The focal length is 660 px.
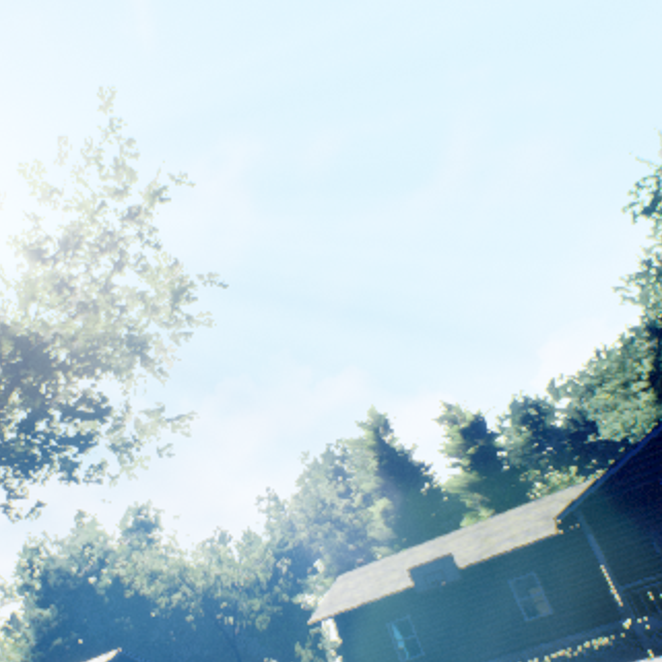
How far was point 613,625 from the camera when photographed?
2344 centimetres

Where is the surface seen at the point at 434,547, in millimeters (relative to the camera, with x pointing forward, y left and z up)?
(29475, -4514, -9963)

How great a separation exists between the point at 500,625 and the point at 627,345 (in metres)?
20.2

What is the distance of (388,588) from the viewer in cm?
2542

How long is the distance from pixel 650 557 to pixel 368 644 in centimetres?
1074

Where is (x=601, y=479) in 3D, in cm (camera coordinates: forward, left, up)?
(2034, -781, -460)

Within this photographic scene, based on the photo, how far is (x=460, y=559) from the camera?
83.3ft

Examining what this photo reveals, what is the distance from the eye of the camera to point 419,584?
24240mm

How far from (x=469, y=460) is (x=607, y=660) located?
135 ft

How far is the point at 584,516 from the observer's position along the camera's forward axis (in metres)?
22.6

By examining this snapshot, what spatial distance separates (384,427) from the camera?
64432 mm

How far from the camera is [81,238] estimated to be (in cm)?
2070

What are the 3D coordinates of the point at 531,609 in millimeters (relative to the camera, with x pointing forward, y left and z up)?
(33181, -9954, -14310)

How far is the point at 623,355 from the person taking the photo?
42212 millimetres

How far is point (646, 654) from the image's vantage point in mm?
18693
